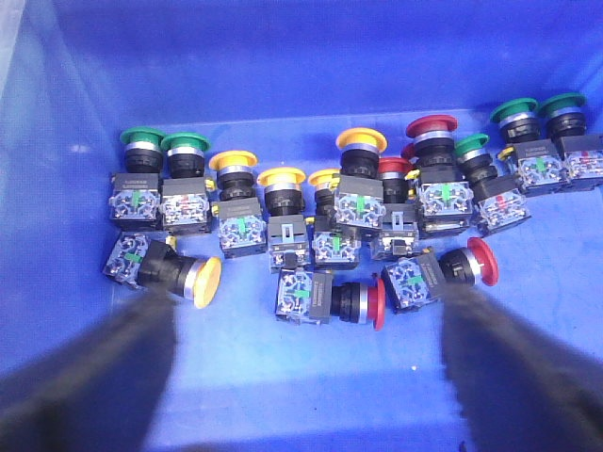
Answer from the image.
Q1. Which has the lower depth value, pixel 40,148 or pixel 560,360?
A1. Pixel 560,360 is nearer.

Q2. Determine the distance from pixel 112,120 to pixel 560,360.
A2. I'd say 35.2 cm.

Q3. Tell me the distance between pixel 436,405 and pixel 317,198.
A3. Looks like 16.9 cm.

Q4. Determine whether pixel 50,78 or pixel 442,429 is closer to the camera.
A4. I'd say pixel 50,78.

